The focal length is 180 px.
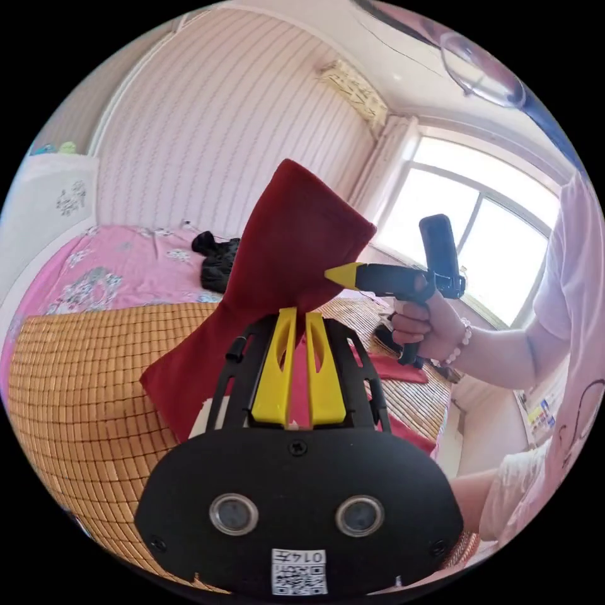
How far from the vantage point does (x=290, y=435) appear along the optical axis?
0.162 feet

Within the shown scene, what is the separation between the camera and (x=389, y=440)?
1.82 inches

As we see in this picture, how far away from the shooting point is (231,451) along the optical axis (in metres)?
0.04

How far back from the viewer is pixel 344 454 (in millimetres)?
43

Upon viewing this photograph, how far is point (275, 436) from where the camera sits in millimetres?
49

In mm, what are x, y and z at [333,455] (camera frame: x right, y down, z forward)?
(9, 45, 43)

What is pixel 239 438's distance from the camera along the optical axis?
0.05 metres

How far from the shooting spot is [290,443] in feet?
0.15

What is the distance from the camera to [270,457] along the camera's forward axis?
4.2 centimetres

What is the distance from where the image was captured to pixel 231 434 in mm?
48
